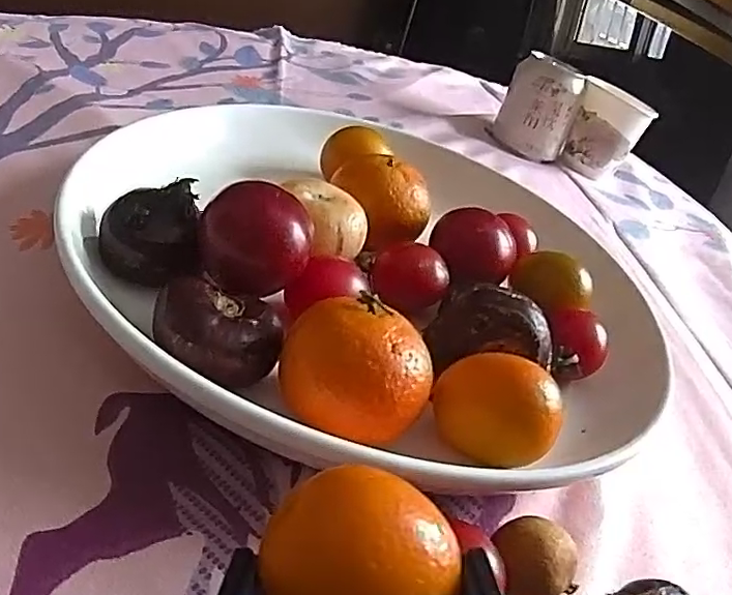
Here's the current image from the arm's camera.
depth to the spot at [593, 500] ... 21 centimetres
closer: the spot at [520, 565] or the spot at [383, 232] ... the spot at [520, 565]
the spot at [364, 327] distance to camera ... 18 centimetres
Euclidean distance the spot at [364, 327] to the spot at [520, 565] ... 8 centimetres
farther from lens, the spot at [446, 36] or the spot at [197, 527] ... the spot at [446, 36]
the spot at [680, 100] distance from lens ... 139 centimetres
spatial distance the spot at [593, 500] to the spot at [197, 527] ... 14 centimetres
